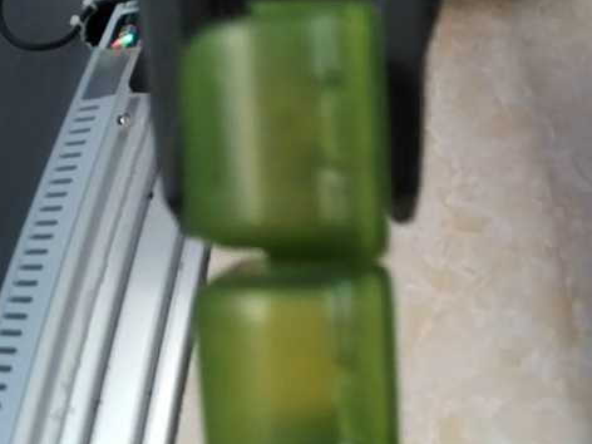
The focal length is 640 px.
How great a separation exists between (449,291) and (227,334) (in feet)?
0.853

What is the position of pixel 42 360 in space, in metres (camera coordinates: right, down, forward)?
(-0.140, 0.077, 0.338)

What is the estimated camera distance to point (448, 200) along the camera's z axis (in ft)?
1.118

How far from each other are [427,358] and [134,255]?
0.176m

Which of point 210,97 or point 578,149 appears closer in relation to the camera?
point 210,97

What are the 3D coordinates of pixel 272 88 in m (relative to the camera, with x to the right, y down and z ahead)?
(-0.002, -0.014, 0.064)

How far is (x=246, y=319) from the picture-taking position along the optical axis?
65 mm

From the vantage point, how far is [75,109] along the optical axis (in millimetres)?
448

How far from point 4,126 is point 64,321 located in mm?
190

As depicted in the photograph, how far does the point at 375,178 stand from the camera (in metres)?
0.063

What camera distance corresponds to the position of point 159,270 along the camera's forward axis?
0.356m

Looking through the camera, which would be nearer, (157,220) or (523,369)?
(523,369)

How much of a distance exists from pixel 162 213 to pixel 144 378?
102mm

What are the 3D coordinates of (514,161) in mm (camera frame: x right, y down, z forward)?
(122, -34, 345)

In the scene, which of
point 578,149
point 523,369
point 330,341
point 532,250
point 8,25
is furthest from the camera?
point 8,25

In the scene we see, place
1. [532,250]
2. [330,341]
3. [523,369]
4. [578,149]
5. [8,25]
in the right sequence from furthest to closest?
[8,25]
[578,149]
[532,250]
[523,369]
[330,341]

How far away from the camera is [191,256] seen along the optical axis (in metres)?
0.358

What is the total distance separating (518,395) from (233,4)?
0.714ft

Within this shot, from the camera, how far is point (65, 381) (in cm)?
32.9

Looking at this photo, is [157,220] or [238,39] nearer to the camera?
[238,39]

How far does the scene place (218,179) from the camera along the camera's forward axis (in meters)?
0.067

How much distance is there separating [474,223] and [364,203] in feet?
0.920

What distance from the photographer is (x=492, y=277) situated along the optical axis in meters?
0.310
